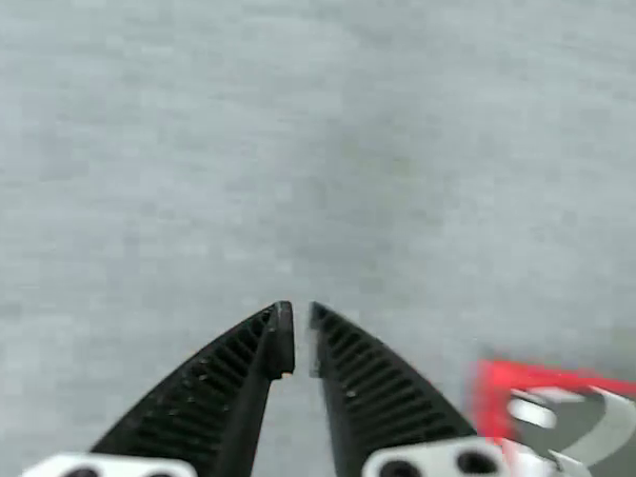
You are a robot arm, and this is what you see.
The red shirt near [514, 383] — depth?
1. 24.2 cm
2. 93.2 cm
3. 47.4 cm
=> 1.
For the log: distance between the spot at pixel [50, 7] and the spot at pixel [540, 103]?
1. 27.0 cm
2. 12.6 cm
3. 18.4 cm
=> 1.
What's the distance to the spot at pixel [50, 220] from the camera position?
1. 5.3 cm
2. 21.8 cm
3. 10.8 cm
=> 2.
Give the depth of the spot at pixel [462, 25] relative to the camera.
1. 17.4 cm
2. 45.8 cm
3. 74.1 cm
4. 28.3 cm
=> 4.
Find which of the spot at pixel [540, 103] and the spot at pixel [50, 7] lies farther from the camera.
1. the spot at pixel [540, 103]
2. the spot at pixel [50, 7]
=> 1.
